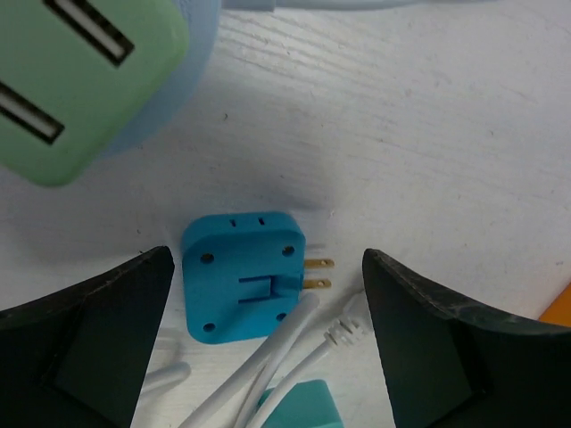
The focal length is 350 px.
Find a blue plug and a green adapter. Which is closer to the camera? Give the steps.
Blue plug: at (243, 259), depth ≈ 15.4 cm
Green adapter: at (84, 62), depth ≈ 5.5 cm
Compare the depths: 5.5 < 15.4
Closer: green adapter
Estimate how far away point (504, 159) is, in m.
0.188
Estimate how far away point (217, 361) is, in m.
0.202
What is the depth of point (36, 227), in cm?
13.9
